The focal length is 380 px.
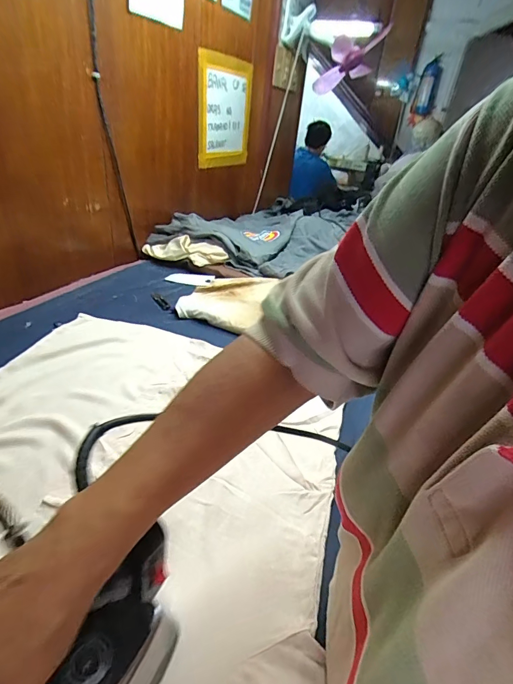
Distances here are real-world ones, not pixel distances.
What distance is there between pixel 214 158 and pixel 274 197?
0.45m

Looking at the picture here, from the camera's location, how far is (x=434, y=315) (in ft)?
0.72

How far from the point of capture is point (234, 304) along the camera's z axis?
2.974 feet

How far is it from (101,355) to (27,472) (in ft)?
0.88

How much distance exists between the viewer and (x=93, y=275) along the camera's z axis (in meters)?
1.00

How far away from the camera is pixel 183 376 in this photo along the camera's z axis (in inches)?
25.78

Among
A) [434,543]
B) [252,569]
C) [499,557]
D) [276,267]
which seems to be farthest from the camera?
[276,267]

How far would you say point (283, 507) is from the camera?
1.478 feet

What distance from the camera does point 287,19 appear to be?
145.1cm

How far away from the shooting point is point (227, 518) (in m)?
0.42

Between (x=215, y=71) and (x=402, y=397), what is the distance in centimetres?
136.1

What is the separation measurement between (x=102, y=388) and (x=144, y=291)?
400mm

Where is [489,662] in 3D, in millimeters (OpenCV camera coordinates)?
(88, 122, 141)

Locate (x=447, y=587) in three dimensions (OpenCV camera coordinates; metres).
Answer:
(0.085, 0.109, 0.165)

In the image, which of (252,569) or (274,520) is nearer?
(252,569)

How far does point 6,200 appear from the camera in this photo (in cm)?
88.7

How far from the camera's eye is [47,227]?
0.97m

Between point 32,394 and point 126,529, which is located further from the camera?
point 32,394

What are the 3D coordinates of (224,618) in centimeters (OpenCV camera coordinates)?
(-3.0, 25.5, 33.4)

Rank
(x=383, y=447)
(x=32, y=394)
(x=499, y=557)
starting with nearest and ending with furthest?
(x=499, y=557), (x=383, y=447), (x=32, y=394)

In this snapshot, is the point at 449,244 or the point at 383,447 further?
the point at 383,447

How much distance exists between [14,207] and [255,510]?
2.988 ft

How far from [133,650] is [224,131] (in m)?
1.48
